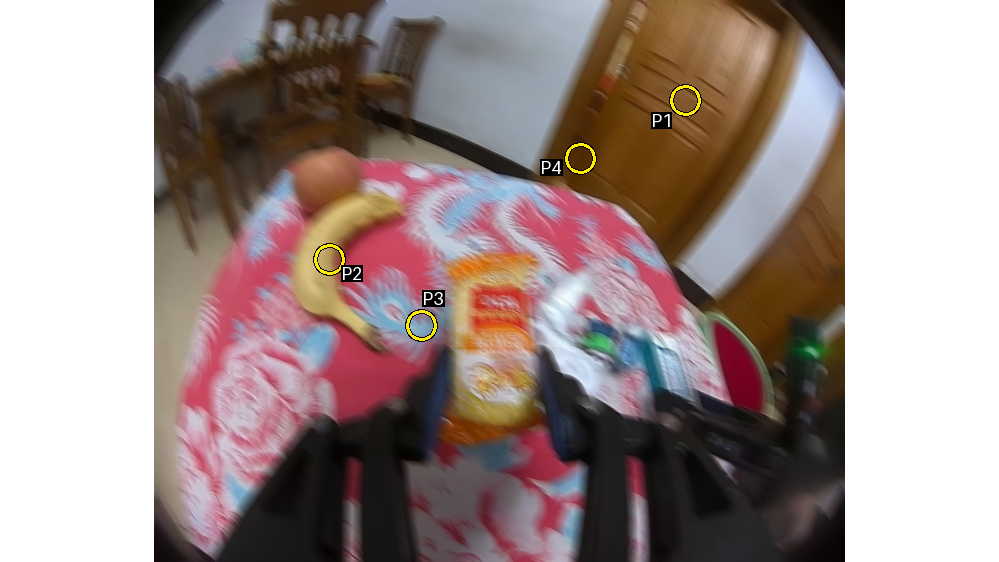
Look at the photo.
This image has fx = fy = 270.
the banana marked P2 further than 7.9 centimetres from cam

Yes

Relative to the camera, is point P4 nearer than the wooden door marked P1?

No

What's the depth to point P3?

It's 19.1 centimetres away.

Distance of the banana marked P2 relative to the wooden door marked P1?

Estimated: 172.5 centimetres.

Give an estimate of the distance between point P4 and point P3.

~174.3 centimetres

